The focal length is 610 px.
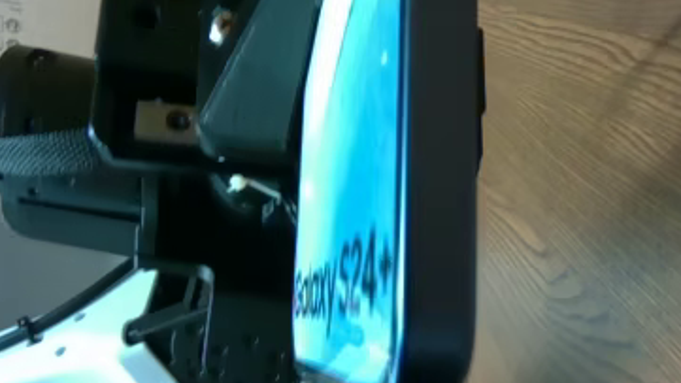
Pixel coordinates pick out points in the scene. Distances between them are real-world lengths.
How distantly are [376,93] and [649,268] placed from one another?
298 millimetres

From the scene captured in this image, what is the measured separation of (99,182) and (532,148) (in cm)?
35.0

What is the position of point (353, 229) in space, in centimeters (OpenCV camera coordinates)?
(0.2, 0.5, 7.5)

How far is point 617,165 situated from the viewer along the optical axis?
0.36 meters

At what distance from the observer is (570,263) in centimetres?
40.2

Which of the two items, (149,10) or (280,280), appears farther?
(280,280)

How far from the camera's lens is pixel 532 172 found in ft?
1.57

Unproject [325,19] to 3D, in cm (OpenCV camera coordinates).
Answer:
(-0.2, -3.0, 11.2)

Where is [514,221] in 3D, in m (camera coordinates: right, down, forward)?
(0.149, 0.026, 0.509)

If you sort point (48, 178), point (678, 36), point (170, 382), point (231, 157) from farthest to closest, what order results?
point (678, 36), point (170, 382), point (48, 178), point (231, 157)

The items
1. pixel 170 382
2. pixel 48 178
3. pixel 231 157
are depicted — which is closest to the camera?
pixel 231 157

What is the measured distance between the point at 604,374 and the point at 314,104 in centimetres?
30.3

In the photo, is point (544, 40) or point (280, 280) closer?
point (280, 280)

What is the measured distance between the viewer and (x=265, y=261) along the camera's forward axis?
0.857ft

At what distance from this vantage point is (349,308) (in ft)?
0.24

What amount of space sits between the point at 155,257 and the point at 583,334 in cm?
26.8

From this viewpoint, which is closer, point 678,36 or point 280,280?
point 280,280

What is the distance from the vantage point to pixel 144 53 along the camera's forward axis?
16.4cm

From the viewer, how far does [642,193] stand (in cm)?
32.8

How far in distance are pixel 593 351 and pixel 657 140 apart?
135 millimetres

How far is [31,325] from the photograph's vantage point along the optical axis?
31.2cm

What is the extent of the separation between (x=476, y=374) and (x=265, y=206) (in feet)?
1.36

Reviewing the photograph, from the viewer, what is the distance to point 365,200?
0.229 ft
